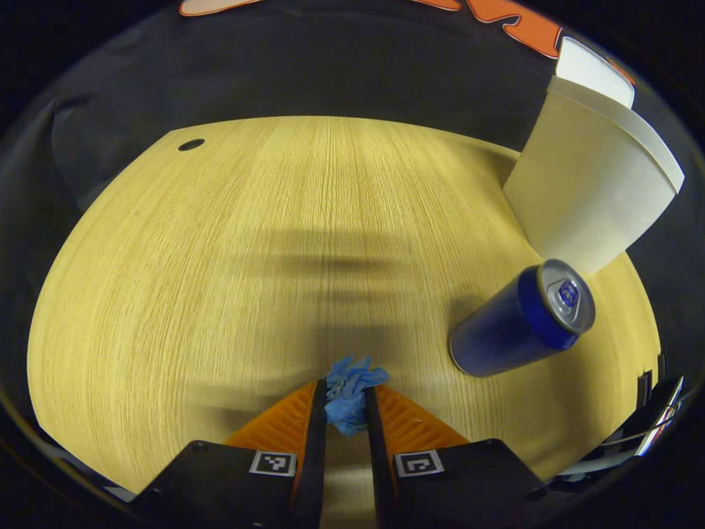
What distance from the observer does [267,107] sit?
1.045 ft

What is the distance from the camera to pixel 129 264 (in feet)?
0.542

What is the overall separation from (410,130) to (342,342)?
1.233 ft

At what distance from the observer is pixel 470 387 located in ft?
0.469

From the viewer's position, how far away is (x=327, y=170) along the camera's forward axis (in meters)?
0.257

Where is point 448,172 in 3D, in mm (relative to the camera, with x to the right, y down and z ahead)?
(121, -133, 287)

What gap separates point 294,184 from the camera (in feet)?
0.781

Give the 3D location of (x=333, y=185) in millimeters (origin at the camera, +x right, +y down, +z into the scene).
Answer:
(-18, -90, 243)

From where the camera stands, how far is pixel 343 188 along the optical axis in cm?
24.2

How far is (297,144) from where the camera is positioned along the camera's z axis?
0.287m

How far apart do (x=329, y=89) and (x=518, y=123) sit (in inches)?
12.87

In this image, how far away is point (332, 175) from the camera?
0.252 meters

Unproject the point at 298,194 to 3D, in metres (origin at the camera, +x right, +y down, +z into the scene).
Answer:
(-0.051, -0.077, 0.230)

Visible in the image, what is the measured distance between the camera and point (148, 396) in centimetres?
11.3
